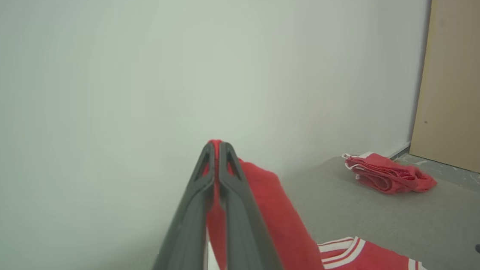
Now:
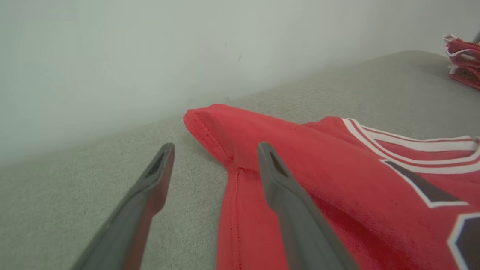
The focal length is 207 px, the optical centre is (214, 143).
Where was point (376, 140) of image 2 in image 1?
hidden
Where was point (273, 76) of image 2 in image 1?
hidden
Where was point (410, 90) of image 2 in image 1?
[323, 200]
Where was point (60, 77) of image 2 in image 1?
[89, 223]
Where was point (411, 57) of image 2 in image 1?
[335, 165]
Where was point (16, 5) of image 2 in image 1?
[69, 187]
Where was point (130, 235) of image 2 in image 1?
on the gripper
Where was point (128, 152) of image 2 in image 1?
out of view
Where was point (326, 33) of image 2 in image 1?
[272, 155]
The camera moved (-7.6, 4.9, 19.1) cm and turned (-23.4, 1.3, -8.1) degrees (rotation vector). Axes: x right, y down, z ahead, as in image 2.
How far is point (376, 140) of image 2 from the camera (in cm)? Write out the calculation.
In image 1: hidden, so can't triangulate
Depth ≈ 22.7 cm
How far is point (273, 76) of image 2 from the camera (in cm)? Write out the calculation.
In image 1: hidden, so can't triangulate
Depth ≈ 51.0 cm
